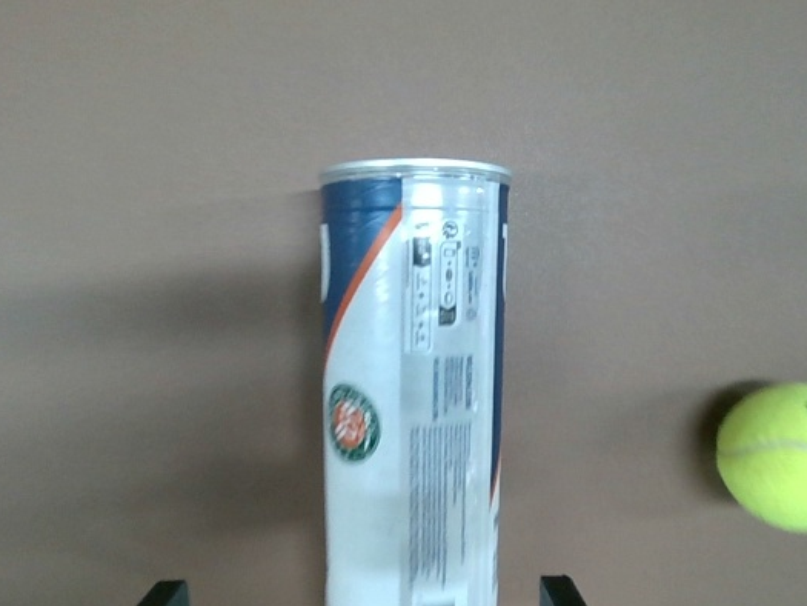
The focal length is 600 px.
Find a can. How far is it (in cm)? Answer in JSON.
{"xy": [412, 237], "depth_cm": 20.4}
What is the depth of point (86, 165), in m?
0.258
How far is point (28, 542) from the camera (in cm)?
28.5
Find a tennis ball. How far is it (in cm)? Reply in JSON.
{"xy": [803, 457], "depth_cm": 25.1}
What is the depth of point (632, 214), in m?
0.279
